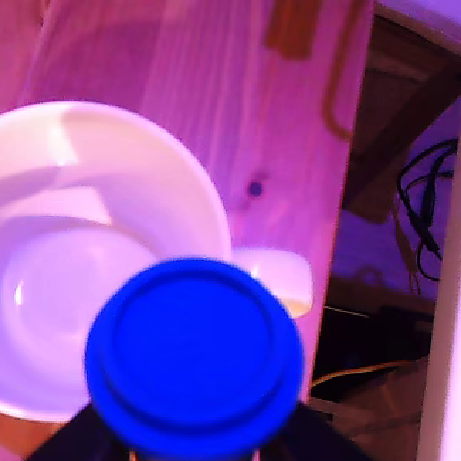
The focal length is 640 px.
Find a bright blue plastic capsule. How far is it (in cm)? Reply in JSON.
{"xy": [193, 358], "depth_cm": 8.3}
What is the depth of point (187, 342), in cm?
8.4
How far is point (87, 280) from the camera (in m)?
0.237
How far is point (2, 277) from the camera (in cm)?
23.1
